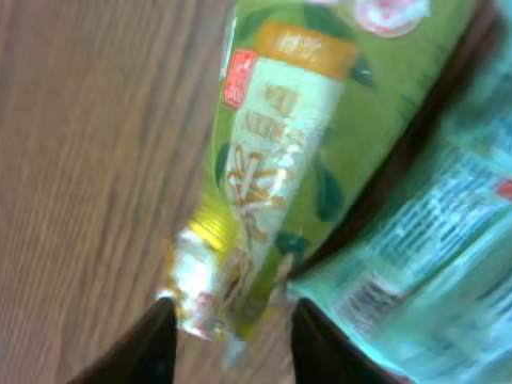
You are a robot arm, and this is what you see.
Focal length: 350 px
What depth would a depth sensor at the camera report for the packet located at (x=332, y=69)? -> Approx. 4 inches.
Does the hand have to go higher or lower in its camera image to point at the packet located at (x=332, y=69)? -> Up.
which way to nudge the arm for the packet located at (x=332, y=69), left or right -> Right.
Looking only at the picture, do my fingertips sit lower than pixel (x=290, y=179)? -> Yes.
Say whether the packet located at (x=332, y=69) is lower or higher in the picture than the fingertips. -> Higher.
